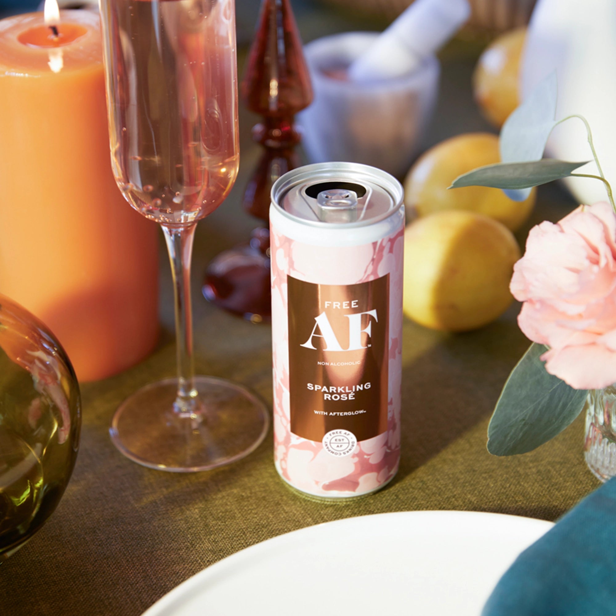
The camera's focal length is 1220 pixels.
I'd like to know the width of the canned drink at 336,327. (Unit: inches) Just the number. Answer: 2.0
I'd like to know the width of the pink marbled can label. (Unit: inches) Just the number. Answer: 2.0
I'd like to know the width of the rose gold label panel. (Unit: inches) Just the number. Answer: 1.5
Tell me which of the canned drink at 336,327 and the glass foot base at 189,431 is more distant from the lens. Answer: glass foot base
Guess how far the rose gold label panel is from the lens. (Unit: inches) Just the number. Answer: 19.1
Whats the length of the glass foot base at 189,431
(Unit: inches) Just the number. Answer: 2.9
How long is the pink marbled can label, as best you can tell, in inches? Just the number. Answer: 4.0
